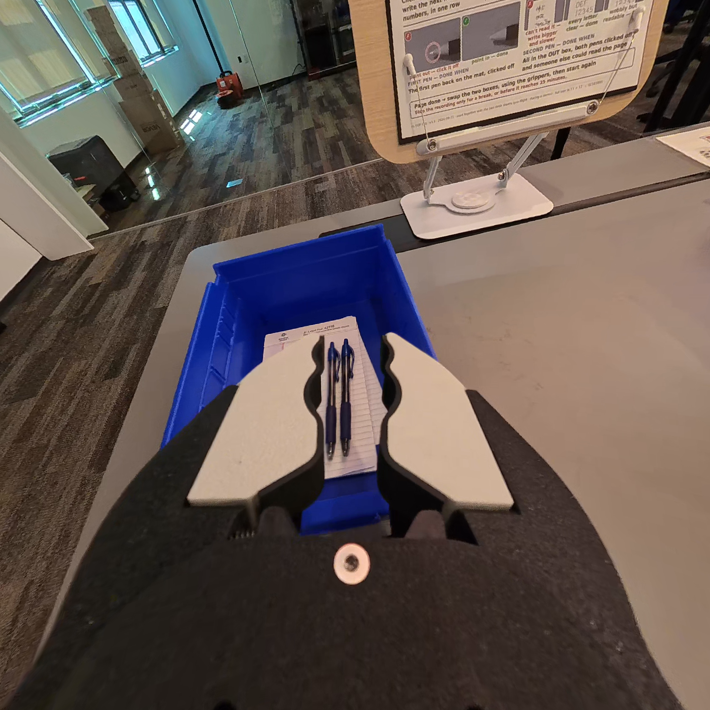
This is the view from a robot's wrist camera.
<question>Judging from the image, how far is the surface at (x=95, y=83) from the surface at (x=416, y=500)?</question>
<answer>about 5871 mm</answer>
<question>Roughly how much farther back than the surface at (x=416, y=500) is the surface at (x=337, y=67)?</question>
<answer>about 4927 mm</answer>
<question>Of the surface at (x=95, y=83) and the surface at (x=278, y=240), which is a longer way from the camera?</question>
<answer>the surface at (x=95, y=83)</answer>
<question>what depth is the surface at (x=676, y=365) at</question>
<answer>about 290 mm</answer>
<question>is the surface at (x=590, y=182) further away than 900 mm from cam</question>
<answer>nope</answer>
